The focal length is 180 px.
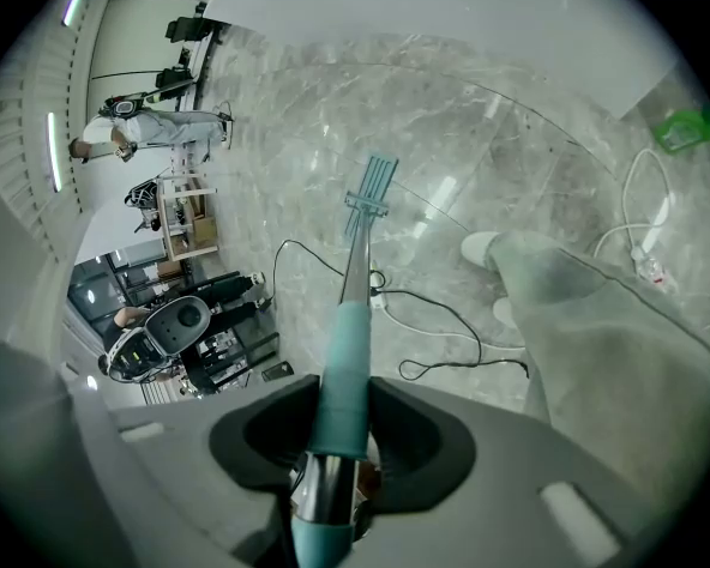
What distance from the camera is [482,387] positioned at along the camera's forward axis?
1.755 feet

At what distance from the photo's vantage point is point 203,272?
2202 mm

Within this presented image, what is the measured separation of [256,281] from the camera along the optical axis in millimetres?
1399

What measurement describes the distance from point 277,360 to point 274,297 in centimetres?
85.1

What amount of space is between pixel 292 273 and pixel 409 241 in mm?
782

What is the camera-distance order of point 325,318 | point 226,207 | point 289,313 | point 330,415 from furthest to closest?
point 226,207, point 289,313, point 325,318, point 330,415

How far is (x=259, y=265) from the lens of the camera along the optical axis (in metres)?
1.41

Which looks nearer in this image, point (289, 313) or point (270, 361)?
point (289, 313)

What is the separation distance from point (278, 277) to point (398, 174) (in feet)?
3.38

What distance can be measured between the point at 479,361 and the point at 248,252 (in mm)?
1784

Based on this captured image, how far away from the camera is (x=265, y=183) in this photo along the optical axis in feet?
3.39

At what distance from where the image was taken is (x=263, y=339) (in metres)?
1.44

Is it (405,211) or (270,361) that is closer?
(405,211)

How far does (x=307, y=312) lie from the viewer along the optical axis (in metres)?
1.11

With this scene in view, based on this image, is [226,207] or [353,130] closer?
[353,130]

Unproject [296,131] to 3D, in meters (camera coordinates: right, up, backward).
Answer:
(-0.286, 0.783, -0.737)

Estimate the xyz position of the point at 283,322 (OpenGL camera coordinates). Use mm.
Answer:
(-587, -322, -1408)

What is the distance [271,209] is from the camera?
3.466 feet

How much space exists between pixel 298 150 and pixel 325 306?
2.740 feet

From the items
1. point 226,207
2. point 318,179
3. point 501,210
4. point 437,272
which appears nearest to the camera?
point 501,210

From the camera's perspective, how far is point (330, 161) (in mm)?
679

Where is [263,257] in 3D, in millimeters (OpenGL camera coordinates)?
(-722, 216, -1321)

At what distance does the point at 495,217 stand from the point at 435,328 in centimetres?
40.2
